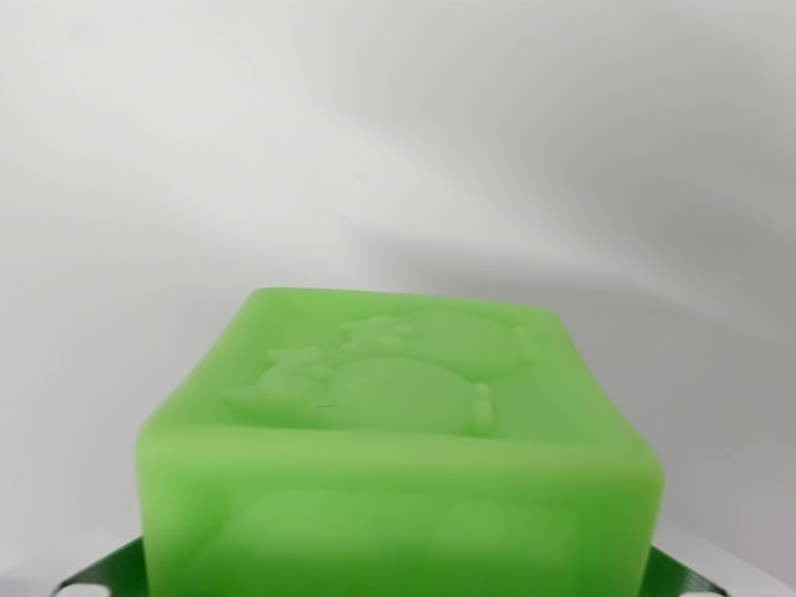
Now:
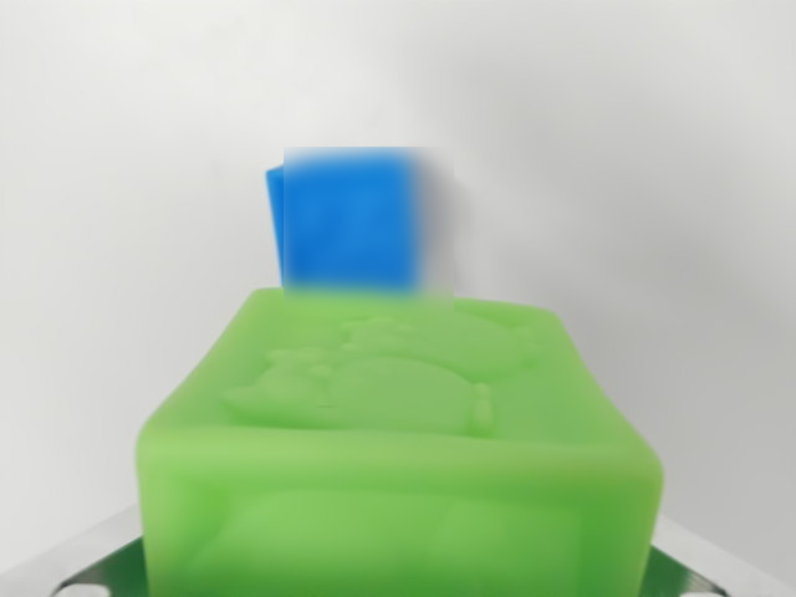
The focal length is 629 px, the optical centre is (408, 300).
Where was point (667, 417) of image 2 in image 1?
[425, 229]
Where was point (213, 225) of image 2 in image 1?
out of view
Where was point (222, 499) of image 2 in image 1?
moved
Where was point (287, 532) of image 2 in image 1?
moved
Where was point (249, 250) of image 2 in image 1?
out of view
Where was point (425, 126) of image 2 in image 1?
out of view
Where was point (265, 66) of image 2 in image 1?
out of view
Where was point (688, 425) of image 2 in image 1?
[471, 238]
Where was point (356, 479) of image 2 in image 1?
moved
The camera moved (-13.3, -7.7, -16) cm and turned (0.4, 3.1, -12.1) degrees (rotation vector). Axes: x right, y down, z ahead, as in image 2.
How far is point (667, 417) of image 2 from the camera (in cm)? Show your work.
Match in image 1: (425, 229)
Lens distortion: small
Corrected for the turn = (425, 229) rotated by (-0.4, -3.1, 12.1) degrees = (405, 235)
Disparity in x = 405 - 667 = -262 px
Pixels from centre = 405 - 408 = -3 px
Depth = (focal length * move right - pixels from centre * move ahead) / disparity = (629 * (-13.3) - (-3) * (-16)) / (-262) = (-8365.7 - 48) / (-262) = -8413.7 / (-262) = 32.1 cm
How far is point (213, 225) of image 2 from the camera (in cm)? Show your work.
Match in image 1: out of view, so can't triangulate
Depth by eye ~ 29.7 cm
